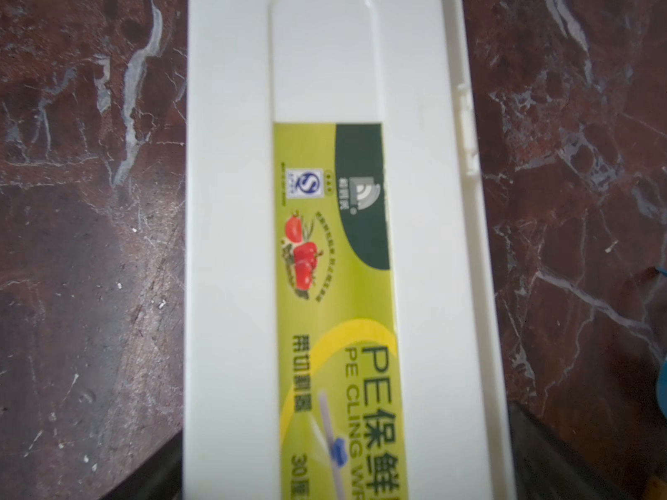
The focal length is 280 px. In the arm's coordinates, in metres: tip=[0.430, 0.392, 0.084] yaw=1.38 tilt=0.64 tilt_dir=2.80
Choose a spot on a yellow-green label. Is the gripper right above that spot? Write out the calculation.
Yellow-green label: pixel (336, 303)
Spot straight below the gripper: (365, 412)
Error right in the image ≈ -0.012 m
Error up in the image ≈ 0.033 m
Image right, in the arm's axes = (cos(yaw), sin(yaw)) = (cos(1.38), sin(1.38)) = (0.190, 0.982)
Image up, in the arm's axes = (-sin(yaw), cos(yaw)) = (-0.982, 0.190)
Move = error right × image right + error up × image up = -0.012 × (0.190, 0.982) + 0.033 × (-0.982, 0.190) = (-0.035, -0.006) m
Goal = tip + move = (0.430, 0.392) + (-0.035, -0.006) = (0.395, 0.386) m
Distance to move = √((-0.035)² + (-0.006)²) = 0.036 m
Lined up (within 0.02 m)? 0.036 ≥ 0.02, so no
